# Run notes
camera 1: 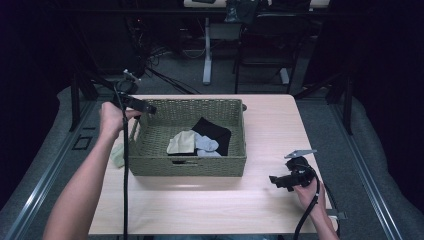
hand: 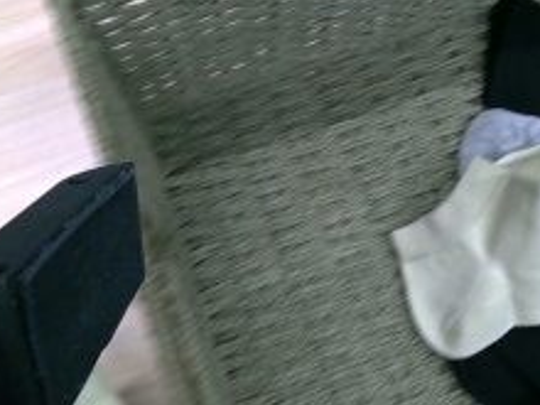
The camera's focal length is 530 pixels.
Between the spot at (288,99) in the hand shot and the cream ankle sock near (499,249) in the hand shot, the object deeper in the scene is the spot at (288,99) in the hand shot.
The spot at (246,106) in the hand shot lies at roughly 0.30 m from the camera.
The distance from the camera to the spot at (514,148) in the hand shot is 0.27 m.
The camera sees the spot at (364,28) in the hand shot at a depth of 0.28 m.
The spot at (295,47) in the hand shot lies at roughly 0.28 m from the camera.
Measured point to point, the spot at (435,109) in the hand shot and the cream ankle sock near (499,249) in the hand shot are 0.09 m apart.
